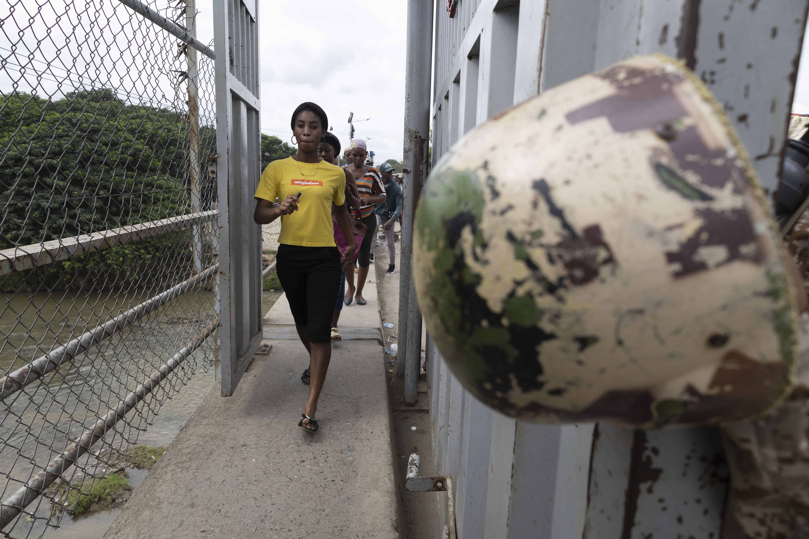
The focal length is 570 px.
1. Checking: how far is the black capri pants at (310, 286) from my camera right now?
3179 mm
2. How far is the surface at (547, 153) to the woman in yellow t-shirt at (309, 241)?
2267 mm
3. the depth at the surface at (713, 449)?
1149 mm
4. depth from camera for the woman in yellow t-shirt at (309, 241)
3134 mm
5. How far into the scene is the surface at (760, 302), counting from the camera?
957 mm
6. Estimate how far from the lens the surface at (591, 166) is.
985 mm
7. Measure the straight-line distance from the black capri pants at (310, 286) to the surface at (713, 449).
2345 mm
